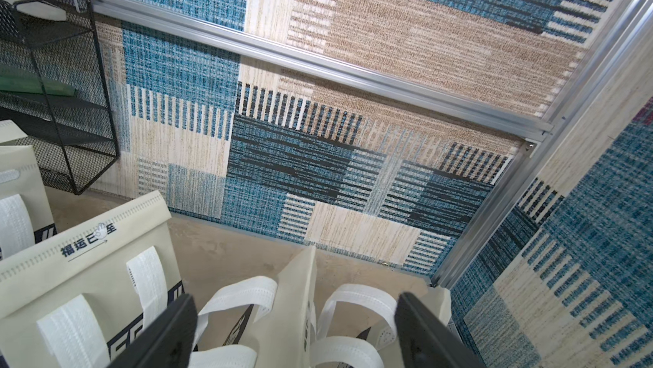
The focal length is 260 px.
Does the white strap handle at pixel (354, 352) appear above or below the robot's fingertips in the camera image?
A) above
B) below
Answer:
B
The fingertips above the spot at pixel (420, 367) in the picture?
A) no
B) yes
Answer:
B
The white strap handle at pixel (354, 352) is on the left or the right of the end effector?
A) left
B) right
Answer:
B
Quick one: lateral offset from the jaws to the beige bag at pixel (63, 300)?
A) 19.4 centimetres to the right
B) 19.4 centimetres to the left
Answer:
B
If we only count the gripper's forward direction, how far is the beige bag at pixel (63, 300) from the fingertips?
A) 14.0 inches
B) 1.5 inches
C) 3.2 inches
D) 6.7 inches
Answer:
C
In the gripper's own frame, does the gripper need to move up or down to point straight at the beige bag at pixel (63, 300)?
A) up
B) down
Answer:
B
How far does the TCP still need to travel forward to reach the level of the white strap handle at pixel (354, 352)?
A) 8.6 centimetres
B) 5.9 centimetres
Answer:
B
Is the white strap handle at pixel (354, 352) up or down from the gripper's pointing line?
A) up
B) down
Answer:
B
